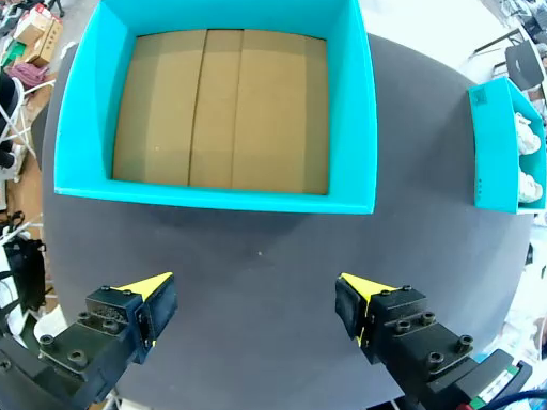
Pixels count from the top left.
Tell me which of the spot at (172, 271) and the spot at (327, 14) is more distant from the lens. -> spot at (172, 271)
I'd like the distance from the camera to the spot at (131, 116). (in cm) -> 30.4
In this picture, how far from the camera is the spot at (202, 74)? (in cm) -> 30.7
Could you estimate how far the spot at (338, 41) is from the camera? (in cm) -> 26.4
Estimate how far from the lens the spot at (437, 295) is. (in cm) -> 40.8
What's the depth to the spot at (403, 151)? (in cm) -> 35.7
